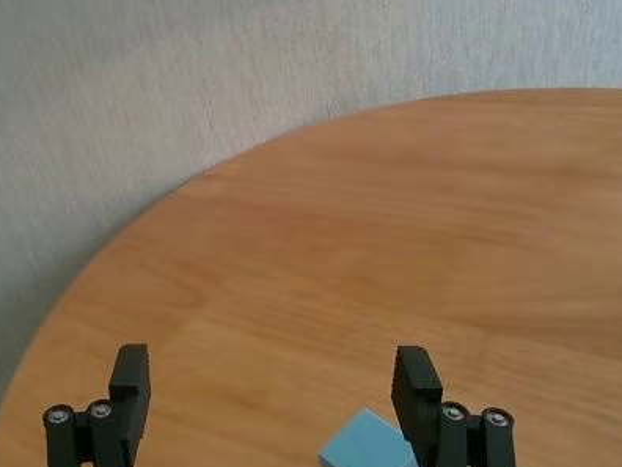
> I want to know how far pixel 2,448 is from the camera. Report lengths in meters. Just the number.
0.31
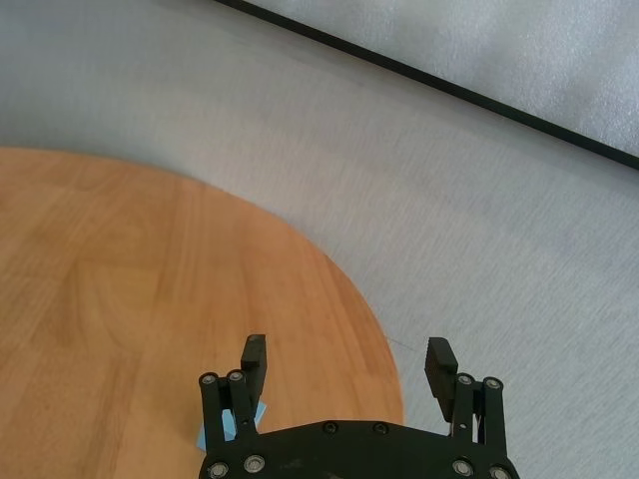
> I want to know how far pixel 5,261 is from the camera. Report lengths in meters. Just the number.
0.33
